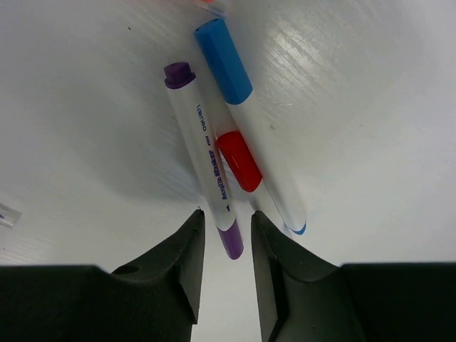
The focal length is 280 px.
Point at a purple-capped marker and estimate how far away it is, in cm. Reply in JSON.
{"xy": [184, 94], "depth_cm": 11.0}
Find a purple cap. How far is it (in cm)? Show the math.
Location: (179, 75)
Edge pixels: (164, 81), (190, 68)
Size in pixels = √((190 − 164)² + (81 − 68)²) = 29 px
Real size ≈ 1.2 cm
Distance from the camera = focal length × real size ÷ size in pixels = 280 × 1.2 ÷ 29 = 11.6 cm
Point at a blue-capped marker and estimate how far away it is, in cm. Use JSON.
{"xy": [212, 35], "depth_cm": 10.0}
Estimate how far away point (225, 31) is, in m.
0.101
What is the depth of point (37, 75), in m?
0.113
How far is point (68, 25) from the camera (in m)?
0.102
